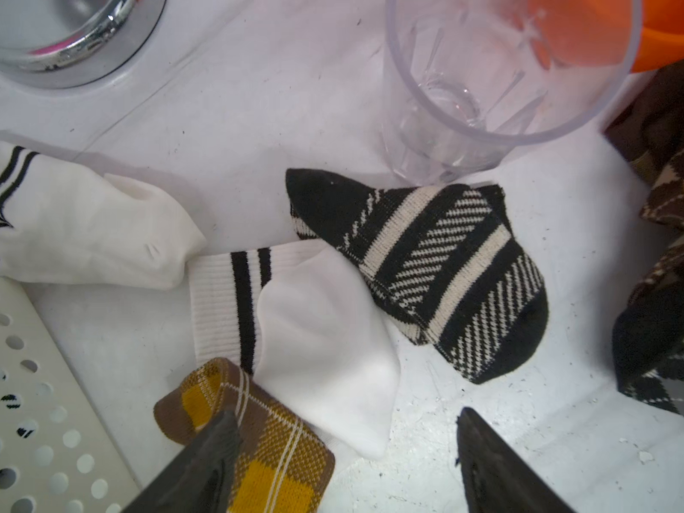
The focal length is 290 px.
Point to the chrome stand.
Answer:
(45, 39)

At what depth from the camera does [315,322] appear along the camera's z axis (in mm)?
139

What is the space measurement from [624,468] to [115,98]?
37.9 cm

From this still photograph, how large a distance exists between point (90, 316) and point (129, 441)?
76 millimetres

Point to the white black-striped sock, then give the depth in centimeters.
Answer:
[312,347], 13.7 centimeters

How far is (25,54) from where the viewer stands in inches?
6.35

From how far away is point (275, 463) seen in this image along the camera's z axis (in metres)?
0.131

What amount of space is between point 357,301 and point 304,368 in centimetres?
3.9

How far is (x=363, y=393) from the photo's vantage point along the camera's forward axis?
0.484 feet

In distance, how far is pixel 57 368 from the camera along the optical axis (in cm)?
16.7

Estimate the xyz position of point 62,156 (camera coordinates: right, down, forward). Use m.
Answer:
(-0.177, -0.059, 0.179)

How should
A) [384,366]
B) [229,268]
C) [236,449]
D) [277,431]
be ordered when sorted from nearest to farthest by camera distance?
[236,449], [277,431], [384,366], [229,268]

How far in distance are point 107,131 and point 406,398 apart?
0.243 m

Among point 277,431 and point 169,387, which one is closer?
point 277,431

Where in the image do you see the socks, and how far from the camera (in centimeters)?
(436, 266), 15.1 centimeters

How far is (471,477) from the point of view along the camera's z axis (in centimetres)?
8.2

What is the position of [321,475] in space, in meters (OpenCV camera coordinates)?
(-0.010, 0.100, 0.140)

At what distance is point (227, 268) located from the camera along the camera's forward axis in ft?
0.582

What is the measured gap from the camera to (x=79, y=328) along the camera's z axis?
17.6 centimetres
